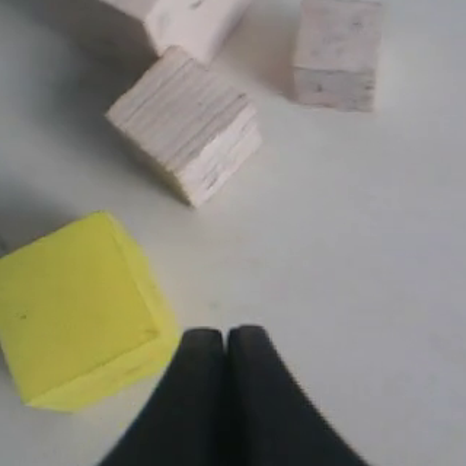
**Question:** Rotate the picture 90 degrees clockwise: which edge, bottom or top, is the yellow cube at (x=83, y=322) now closer to?
**Answer:** top

**Question:** Seen from the camera, is the motion right or left when the hand shifts sideways from where the yellow cube at (x=83, y=322) is to where the small pale wooden cube at (x=191, y=123) is?
**Answer:** right

**Question:** Suppose the image is a map with north at the top. Is the small pale wooden cube at (x=191, y=123) north of the yellow cube at (x=83, y=322)?
**Answer:** yes

**Question:** If the image is covered over from the bottom upward, is the yellow cube at (x=83, y=322) hidden before the small pale wooden cube at (x=191, y=123)?
**Answer:** yes

